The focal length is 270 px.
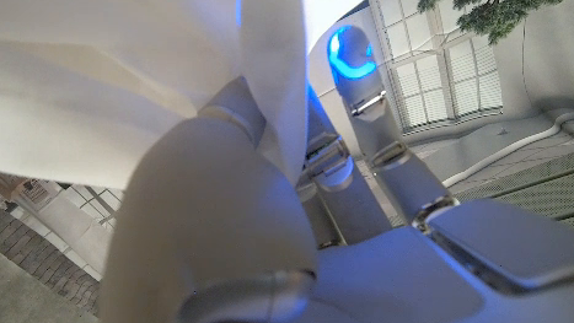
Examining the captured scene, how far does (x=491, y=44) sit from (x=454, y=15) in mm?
88

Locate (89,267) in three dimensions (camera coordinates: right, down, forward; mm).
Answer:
(-632, 310, 786)

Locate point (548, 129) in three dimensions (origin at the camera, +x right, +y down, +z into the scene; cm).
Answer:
(50.7, -5.5, 60.2)

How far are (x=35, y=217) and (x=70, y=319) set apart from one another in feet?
1.365

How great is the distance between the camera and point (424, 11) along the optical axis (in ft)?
1.603

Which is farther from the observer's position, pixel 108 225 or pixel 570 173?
pixel 108 225

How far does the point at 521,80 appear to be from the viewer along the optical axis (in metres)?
0.554

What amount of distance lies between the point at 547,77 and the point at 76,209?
41.75 inches

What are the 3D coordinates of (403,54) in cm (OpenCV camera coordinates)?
(20.1, -17.2, 51.9)

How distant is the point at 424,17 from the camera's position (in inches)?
19.42

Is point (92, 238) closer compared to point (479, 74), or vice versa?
point (479, 74)

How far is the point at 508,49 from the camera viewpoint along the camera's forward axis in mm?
526

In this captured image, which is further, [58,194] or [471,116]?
[58,194]

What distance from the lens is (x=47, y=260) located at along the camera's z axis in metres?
0.767

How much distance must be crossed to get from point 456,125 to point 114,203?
2.647 feet

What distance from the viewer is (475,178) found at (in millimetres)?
640

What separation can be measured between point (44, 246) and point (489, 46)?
118.9cm

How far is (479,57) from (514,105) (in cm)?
12.6

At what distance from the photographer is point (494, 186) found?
647 mm

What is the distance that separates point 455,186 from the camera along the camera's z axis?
65.0cm

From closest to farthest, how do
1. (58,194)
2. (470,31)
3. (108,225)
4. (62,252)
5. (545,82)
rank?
(470,31) → (545,82) → (58,194) → (108,225) → (62,252)

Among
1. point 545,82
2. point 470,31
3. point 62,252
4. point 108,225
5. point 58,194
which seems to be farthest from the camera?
point 62,252

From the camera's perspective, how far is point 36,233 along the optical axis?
0.725m
